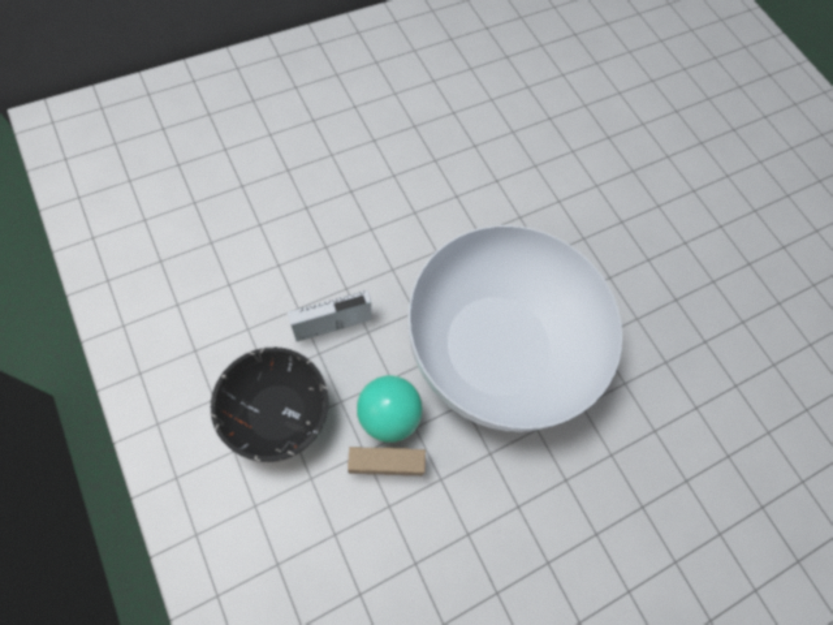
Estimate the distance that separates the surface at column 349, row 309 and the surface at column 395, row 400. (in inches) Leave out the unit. 3.7
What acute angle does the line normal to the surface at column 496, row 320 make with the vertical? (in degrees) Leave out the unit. 0
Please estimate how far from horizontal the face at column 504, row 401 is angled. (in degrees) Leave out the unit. 31
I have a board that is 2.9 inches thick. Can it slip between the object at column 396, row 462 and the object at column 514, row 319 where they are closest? No.
